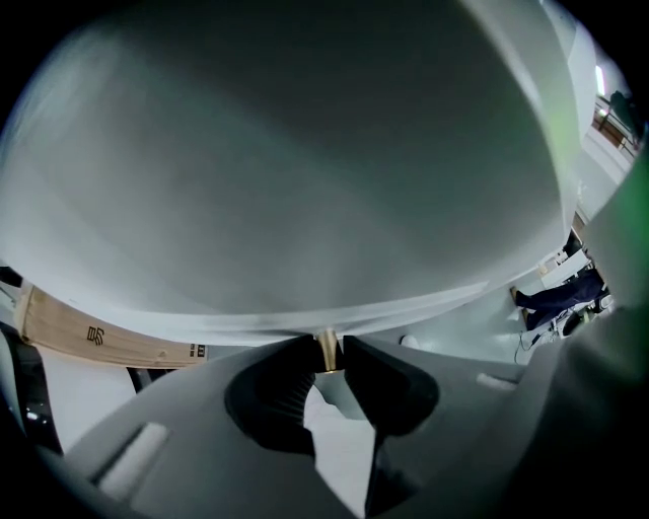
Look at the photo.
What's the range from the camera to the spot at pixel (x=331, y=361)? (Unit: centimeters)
9.3 cm.
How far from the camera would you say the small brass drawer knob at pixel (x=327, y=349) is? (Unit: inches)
3.8 in.
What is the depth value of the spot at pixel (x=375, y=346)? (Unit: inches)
3.0 in.
